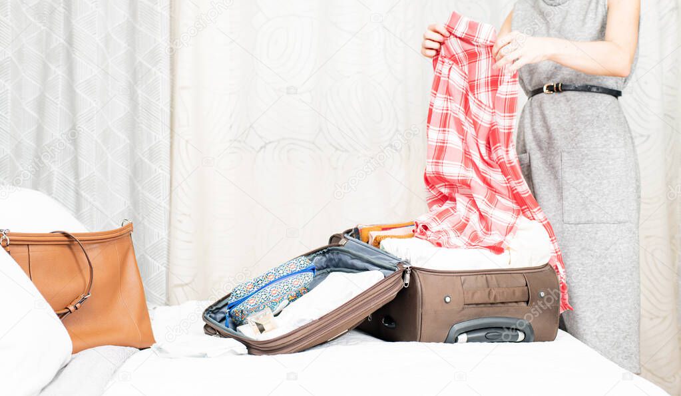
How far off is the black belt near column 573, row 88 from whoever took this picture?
Approximately 2.12 metres
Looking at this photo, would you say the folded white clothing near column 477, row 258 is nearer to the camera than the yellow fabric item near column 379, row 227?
Yep
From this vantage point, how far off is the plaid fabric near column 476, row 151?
Approximately 2.02 metres
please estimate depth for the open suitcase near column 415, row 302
Approximately 1.72 metres
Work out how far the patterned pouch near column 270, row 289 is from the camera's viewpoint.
Approximately 1.82 metres
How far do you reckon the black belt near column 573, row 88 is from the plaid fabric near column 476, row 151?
Approximately 0.39 metres
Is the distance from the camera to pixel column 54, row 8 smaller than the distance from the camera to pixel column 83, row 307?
Nope
